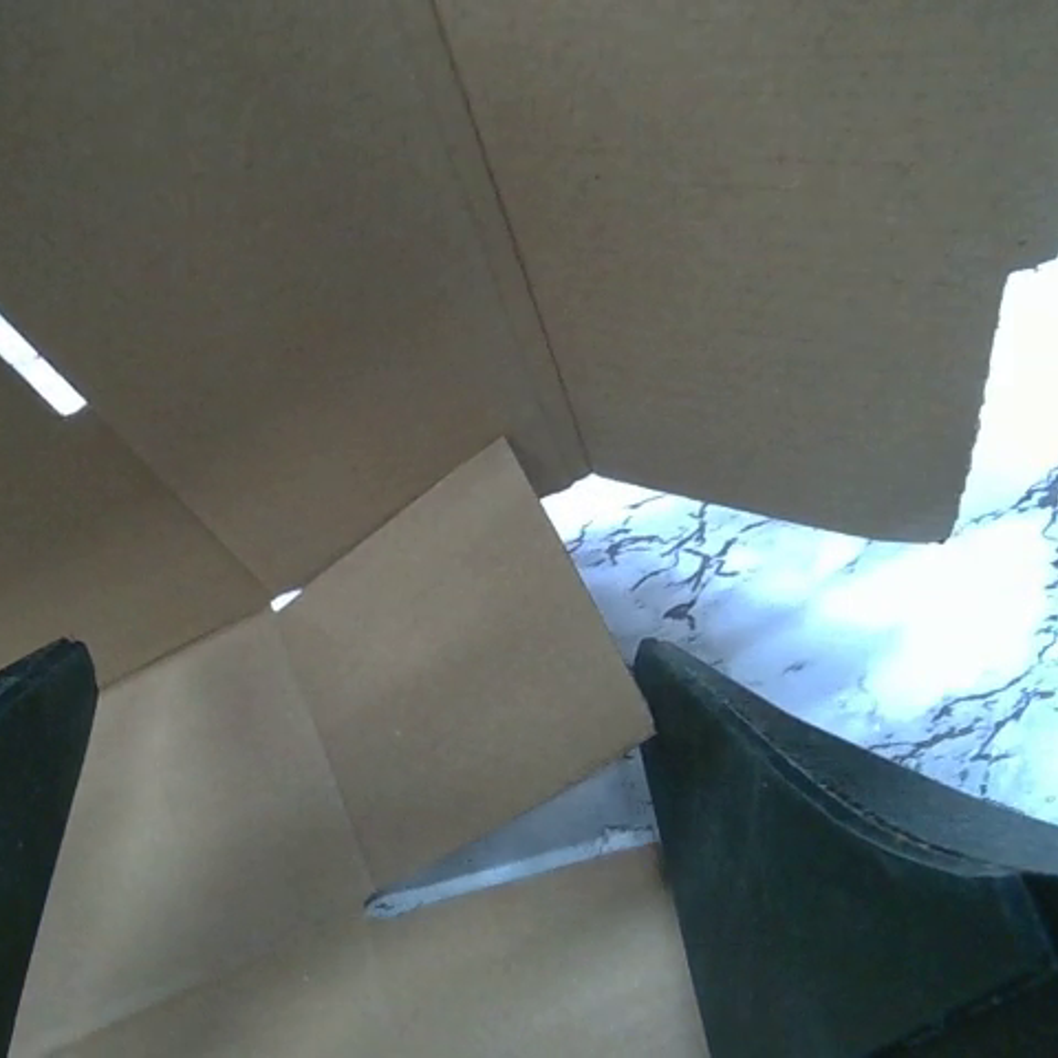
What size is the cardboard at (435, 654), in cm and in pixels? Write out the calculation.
Actual size ≈ 5.4 cm
Endpoints: (371, 537), (522, 811)
Apparent size = √((522 − 371)² + (811 − 537)²) = 313 px
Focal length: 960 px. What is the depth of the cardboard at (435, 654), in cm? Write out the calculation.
Depth = focal length × actual size ÷ apparent size = 960 × 5.4 ÷ 313 = 16.6 cm
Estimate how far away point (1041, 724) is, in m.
0.143
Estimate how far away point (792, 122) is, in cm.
9.7
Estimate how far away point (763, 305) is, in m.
0.120
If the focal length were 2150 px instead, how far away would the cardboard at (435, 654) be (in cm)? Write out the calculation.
Depth = focal length × actual size ÷ apparent size = 2150 × 5.4 ÷ 313 = 37.1 cm
